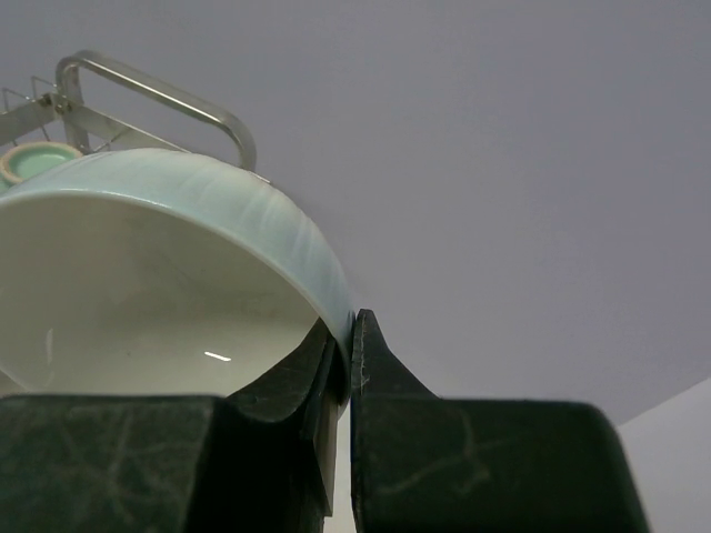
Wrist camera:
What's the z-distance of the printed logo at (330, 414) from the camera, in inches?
I'd need a view that shows the printed logo, and this one doesn't.
Is there a bowl in this image? True or false?
True
